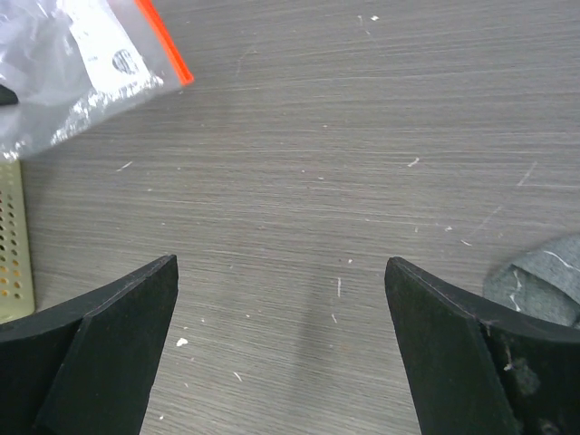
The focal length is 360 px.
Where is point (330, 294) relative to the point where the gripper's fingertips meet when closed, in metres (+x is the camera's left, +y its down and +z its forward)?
(-0.041, 0.044, 0.156)

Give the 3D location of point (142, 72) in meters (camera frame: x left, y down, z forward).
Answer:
(0.137, -0.143, 0.339)

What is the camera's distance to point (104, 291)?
106mm

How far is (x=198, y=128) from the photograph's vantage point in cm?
43.8

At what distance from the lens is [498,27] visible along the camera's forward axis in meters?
0.37

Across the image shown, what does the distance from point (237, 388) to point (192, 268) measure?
122mm

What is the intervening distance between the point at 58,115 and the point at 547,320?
47.0cm

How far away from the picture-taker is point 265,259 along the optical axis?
336 millimetres

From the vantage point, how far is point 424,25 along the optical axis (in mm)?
399

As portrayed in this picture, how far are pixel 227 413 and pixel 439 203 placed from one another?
0.25 meters

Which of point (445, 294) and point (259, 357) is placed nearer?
point (445, 294)

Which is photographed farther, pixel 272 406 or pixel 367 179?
pixel 367 179

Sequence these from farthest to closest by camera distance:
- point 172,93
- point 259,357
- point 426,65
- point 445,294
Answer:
point 172,93 → point 426,65 → point 259,357 → point 445,294

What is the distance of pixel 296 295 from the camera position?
1.027 ft

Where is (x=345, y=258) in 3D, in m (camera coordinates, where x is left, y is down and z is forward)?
(-0.053, 0.033, 0.314)

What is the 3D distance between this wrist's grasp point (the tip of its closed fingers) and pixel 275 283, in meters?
0.18

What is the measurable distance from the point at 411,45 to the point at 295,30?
154 millimetres

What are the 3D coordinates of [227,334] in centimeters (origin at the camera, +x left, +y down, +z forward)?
(5.1, 10.1, 31.6)

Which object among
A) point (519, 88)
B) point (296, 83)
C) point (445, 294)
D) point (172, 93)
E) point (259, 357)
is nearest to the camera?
point (445, 294)

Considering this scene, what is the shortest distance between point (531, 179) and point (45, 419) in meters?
0.35

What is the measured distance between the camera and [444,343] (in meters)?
0.10

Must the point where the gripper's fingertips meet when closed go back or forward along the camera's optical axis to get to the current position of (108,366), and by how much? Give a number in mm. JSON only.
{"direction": "back", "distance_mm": 56}

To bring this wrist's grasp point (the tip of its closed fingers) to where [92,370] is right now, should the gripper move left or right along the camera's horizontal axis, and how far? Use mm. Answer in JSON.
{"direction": "left", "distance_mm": 45}

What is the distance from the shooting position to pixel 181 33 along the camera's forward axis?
1.750 feet

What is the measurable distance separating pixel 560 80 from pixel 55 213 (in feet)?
1.88

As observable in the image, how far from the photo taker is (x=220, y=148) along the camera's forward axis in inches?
16.23
